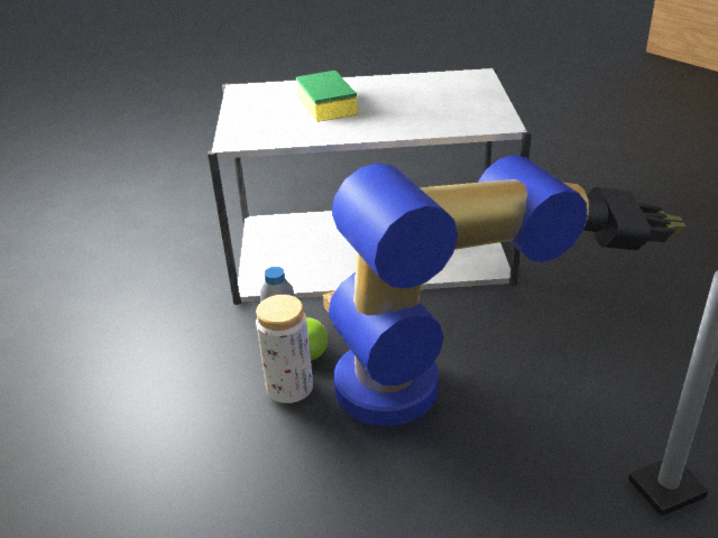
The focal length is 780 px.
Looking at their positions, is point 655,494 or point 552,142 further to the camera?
point 552,142

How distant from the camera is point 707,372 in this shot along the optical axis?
31.71 inches

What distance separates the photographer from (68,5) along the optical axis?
8.768 ft

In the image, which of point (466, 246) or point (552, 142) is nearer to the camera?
point (466, 246)

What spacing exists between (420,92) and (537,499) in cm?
65.7

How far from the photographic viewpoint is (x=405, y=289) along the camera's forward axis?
94.6 centimetres

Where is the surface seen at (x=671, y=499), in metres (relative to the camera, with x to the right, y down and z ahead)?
(0.363, 0.268, 0.902)

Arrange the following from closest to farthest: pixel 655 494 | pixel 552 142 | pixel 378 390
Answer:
pixel 655 494, pixel 378 390, pixel 552 142

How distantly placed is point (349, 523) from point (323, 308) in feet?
1.345

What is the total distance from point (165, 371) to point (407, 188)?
1.579 ft

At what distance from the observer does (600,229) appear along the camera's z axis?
112.4 cm

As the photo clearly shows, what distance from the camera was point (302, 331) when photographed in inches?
39.91

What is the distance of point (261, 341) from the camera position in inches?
40.09

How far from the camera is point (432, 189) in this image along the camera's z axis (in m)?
0.953

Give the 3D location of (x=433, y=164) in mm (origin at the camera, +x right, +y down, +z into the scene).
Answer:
(156, -219, 1624)

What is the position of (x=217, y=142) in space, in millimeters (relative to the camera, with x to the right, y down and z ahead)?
(-207, -184, 1133)

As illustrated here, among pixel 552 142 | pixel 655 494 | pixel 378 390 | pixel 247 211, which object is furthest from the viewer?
pixel 552 142

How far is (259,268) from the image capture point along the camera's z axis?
1323mm

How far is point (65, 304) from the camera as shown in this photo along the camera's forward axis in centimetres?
128.2

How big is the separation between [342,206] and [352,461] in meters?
0.324

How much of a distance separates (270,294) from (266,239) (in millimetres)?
277

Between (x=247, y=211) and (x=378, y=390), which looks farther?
(x=247, y=211)

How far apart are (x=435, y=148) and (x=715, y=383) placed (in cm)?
80.9
